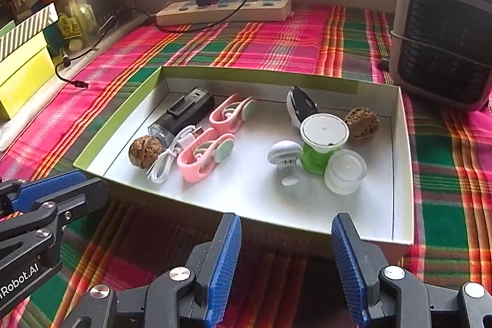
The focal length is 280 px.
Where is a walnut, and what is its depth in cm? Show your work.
Location: (361, 122)
Opposite edges: (358, 107), (367, 142)
Apparent size = √((367 − 358)² + (142 − 107)²) = 36 px
Physical size ≈ 2.8 cm
Distance = focal length × physical size ÷ apparent size = 280 × 2.8 ÷ 36 = 21.8 cm
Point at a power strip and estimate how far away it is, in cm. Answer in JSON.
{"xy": [264, 8], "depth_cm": 41.5}
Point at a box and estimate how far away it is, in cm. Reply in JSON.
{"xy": [244, 185], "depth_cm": 20.1}
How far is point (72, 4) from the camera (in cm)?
38.6
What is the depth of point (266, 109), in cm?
25.9
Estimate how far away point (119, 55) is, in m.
0.39
